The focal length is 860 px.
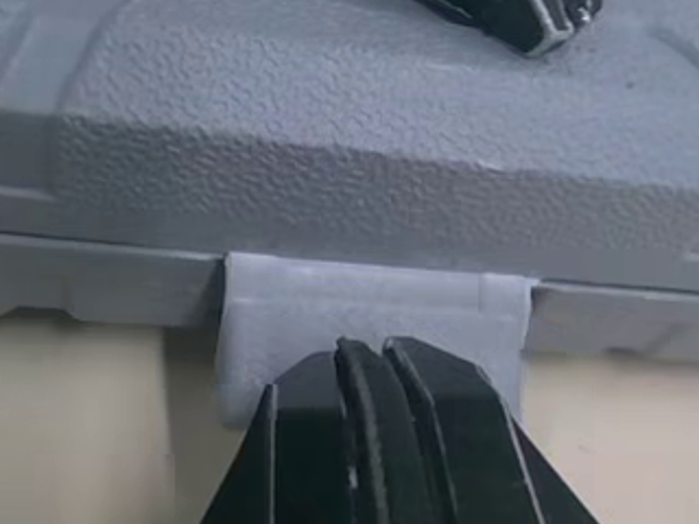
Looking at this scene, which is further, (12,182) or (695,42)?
(695,42)

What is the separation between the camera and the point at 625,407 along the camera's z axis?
0.431ft

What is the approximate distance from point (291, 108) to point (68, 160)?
2.3 cm

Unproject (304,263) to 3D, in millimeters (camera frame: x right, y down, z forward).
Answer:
(-5, 0, 97)

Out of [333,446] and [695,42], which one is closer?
[333,446]

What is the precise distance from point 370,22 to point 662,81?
1.46 inches

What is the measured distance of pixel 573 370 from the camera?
133mm

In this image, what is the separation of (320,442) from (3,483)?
0.050 meters

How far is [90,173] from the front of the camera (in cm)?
8.6

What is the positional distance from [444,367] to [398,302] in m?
0.015

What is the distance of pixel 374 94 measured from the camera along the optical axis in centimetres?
9.2

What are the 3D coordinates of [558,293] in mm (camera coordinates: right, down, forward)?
(26, 4, 106)

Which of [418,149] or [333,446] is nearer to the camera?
[333,446]

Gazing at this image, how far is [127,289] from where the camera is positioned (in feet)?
0.326

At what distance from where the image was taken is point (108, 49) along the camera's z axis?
84 millimetres

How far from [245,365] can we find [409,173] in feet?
0.091

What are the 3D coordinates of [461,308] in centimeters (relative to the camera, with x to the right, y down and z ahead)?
(1.3, 0.5, 10.1)

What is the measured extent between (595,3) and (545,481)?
60mm

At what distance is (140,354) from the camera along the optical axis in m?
0.114

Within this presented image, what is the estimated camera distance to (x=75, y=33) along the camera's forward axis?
0.273ft

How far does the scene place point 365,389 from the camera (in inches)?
3.10
